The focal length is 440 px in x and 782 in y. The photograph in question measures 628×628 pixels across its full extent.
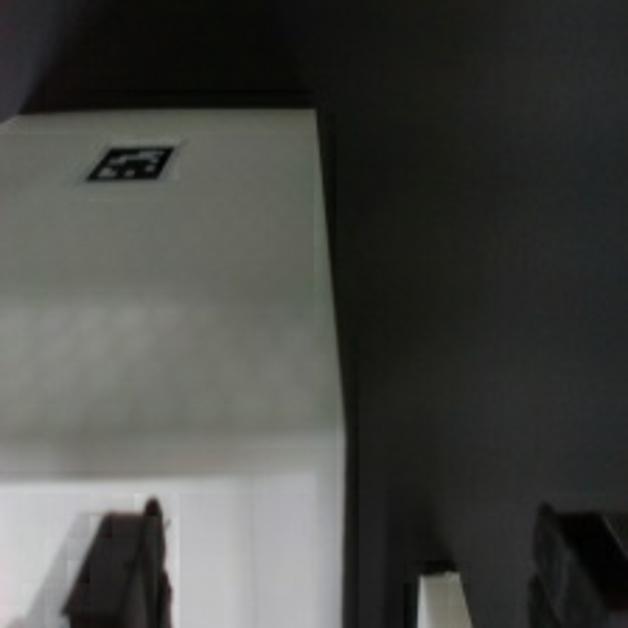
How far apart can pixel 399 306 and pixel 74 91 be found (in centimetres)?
13.7

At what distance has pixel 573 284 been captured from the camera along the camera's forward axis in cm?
19.5

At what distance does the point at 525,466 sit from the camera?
21.8 centimetres

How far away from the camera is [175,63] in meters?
0.166

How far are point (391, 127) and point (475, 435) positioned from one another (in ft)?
0.313

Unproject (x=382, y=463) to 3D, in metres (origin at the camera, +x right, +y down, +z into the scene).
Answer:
(0.031, 0.042, 0.214)

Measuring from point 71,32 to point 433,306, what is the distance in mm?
154

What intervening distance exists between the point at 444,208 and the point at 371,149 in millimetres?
34

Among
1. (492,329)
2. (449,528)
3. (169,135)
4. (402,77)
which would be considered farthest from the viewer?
(449,528)

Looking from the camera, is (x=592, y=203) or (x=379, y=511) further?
(x=379, y=511)

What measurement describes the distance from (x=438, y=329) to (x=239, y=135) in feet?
0.330

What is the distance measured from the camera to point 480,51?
169 mm

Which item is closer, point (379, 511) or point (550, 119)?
point (550, 119)

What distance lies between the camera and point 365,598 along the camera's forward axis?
23.4 cm

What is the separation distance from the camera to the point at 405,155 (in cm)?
17.8

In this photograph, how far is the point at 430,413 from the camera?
208mm

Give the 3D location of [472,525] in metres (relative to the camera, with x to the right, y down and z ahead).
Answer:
(0.078, 0.062, 0.225)

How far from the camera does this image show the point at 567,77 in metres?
0.173

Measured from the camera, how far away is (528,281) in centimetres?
19.4

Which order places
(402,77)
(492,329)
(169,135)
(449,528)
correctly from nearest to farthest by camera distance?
(169,135) → (402,77) → (492,329) → (449,528)

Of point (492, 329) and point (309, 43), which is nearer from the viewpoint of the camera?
point (309, 43)

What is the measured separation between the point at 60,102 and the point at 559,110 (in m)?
0.193

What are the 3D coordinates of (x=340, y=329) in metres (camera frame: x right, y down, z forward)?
(0.010, 0.005, 0.195)
